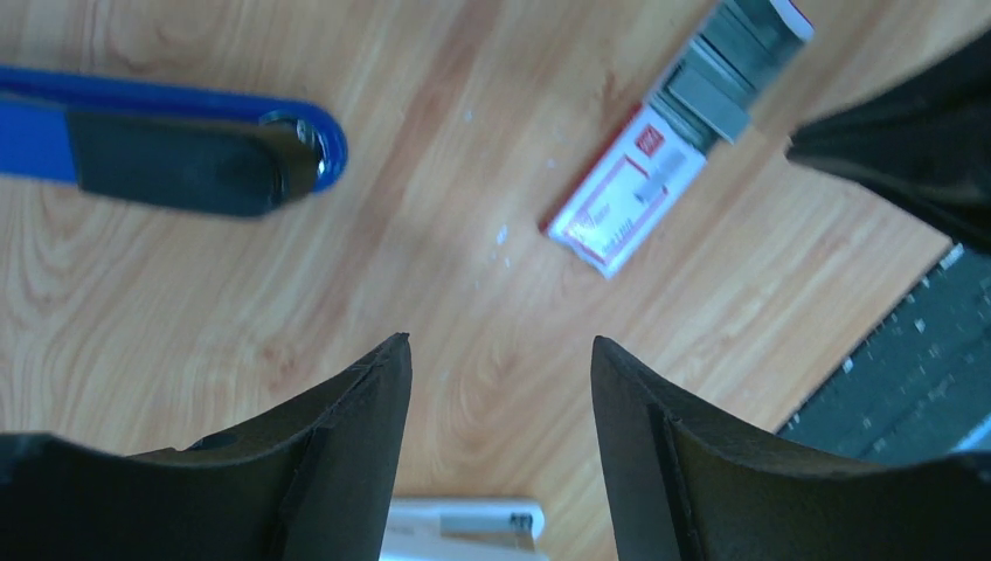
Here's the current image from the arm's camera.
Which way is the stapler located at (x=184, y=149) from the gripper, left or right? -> left
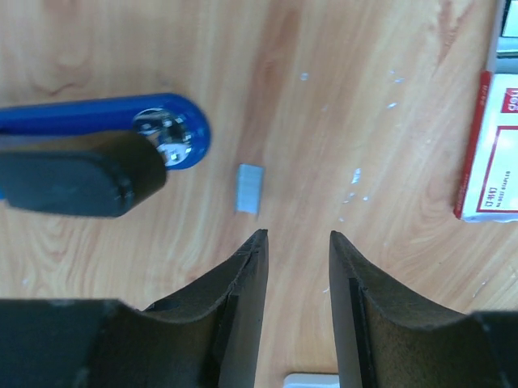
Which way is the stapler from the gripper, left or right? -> left
